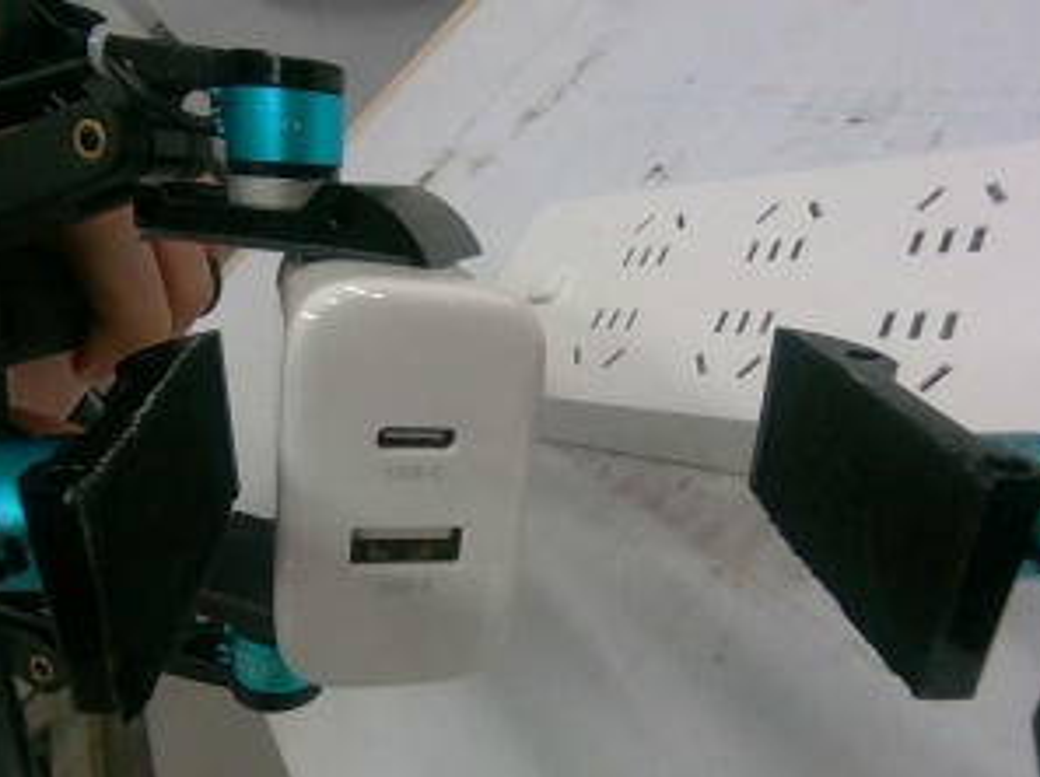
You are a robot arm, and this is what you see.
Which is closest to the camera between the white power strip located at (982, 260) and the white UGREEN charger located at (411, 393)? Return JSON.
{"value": "white UGREEN charger"}
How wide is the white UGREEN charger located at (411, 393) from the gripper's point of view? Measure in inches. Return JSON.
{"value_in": 0.9}
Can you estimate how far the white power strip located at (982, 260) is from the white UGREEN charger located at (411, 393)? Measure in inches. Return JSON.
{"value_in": 6.5}
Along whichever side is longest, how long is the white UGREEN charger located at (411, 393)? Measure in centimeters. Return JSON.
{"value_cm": 4.2}
